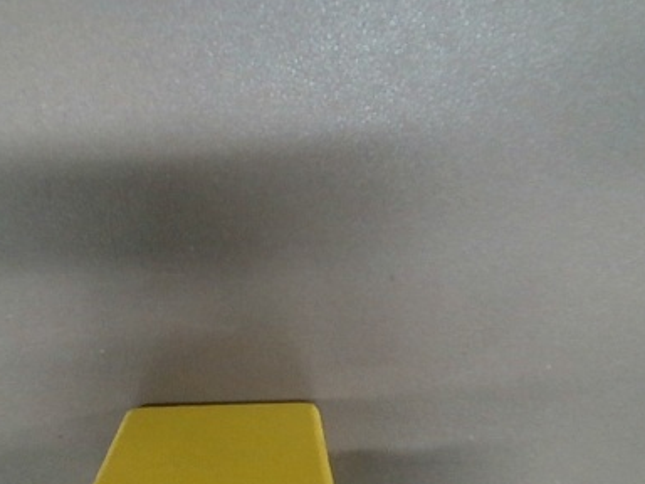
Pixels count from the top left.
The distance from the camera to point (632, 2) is 15.4 centimeters.
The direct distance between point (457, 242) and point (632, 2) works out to 6.6 centimeters.
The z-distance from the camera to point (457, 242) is 16.0 centimeters.
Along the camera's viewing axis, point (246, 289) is 15.9 centimeters out.
